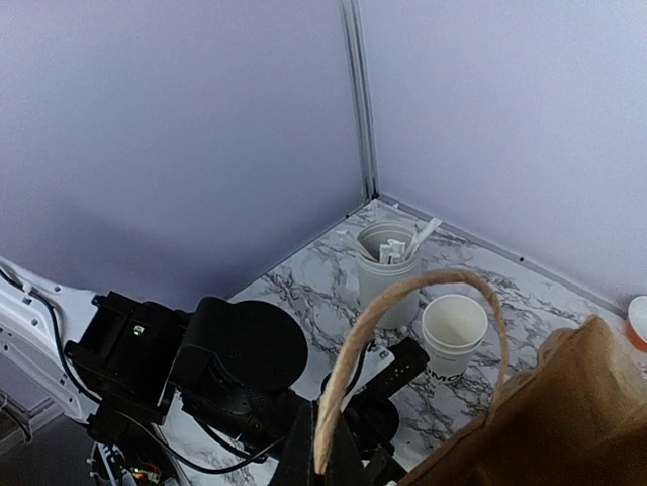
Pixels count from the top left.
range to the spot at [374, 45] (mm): 682
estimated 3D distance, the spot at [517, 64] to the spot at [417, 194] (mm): 417
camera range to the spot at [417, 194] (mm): 833
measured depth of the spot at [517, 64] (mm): 471
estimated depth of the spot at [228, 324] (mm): 189
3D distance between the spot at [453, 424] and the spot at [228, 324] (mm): 403
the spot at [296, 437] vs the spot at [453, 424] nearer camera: spot at [296, 437]
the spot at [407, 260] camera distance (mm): 488
